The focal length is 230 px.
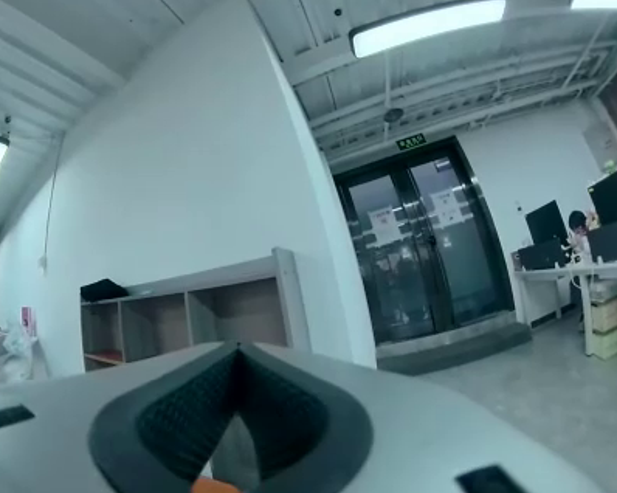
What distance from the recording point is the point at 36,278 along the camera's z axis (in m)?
1.034

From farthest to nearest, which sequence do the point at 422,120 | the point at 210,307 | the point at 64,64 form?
the point at 422,120 → the point at 64,64 → the point at 210,307

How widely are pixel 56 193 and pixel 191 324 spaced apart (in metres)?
1.806

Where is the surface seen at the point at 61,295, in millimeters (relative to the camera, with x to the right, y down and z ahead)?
(-1452, 355, 893)

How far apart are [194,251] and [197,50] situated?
40.99 inches

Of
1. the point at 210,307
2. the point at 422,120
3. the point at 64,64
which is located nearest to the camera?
the point at 210,307

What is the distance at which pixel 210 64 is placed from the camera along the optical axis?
0.802 meters

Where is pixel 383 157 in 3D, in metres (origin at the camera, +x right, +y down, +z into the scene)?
(1.142, -1.264, 3.340)

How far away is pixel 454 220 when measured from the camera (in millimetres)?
3073

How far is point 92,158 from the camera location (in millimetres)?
967

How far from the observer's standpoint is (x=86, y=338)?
634mm

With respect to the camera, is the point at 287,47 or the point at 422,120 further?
the point at 422,120

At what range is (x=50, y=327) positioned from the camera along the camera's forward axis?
0.905 meters

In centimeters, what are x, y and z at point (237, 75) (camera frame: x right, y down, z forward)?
(-24.3, -68.4, 75.2)

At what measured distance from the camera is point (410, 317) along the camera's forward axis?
3.088m

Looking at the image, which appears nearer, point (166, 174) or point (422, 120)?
point (166, 174)

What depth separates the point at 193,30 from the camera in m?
0.886

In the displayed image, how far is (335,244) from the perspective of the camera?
2.380ft

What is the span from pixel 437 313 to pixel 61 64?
4.607m

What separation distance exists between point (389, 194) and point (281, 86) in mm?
2865

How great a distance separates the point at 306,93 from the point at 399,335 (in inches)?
120.08

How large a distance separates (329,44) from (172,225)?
1779 mm
